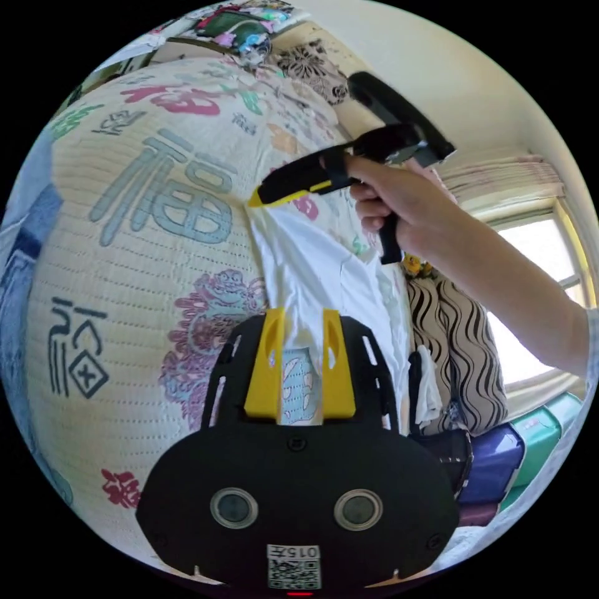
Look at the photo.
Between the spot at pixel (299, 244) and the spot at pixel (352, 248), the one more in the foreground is the spot at pixel (299, 244).
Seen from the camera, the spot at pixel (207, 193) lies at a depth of 15.0 cm.
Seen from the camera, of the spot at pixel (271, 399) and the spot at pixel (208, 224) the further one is the spot at pixel (208, 224).
